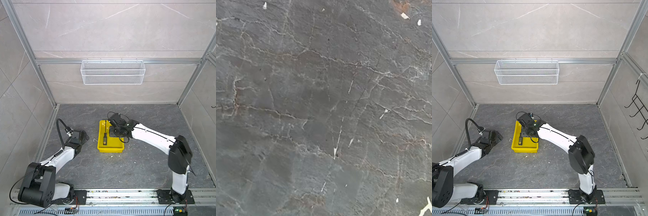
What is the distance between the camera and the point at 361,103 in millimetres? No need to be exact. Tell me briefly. It's about 180mm away.
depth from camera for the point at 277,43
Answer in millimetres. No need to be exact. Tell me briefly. 164mm or so.
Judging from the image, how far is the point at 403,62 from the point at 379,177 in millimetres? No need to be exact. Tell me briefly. Estimated: 79mm.
